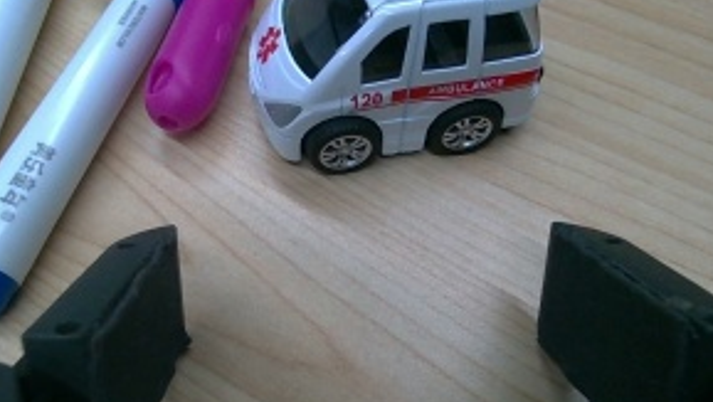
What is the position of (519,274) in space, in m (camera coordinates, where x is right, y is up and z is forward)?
(0.034, -0.016, 0.114)

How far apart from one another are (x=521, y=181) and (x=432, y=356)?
1.87 inches

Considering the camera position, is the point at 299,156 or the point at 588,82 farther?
the point at 588,82

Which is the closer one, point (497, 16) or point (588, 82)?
point (497, 16)

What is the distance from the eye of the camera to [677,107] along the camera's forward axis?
142mm

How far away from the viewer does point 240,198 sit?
0.119m

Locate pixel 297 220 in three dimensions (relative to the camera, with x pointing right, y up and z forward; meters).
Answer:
(-0.013, -0.004, 0.117)

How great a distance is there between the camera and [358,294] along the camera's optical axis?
109 mm

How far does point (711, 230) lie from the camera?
12.3 cm

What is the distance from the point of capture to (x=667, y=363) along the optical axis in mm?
64

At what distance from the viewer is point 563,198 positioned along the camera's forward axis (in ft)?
0.409

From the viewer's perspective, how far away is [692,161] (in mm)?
133

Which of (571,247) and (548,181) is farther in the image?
(548,181)

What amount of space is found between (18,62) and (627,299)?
136mm

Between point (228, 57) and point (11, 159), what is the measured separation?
5.3 cm

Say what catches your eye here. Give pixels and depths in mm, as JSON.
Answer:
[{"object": "markers", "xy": [28, 171], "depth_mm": 102}, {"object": "small white toy ambulance", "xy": [400, 35], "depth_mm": 103}]

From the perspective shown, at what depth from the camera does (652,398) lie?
6.6cm

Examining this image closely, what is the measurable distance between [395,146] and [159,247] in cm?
6.3
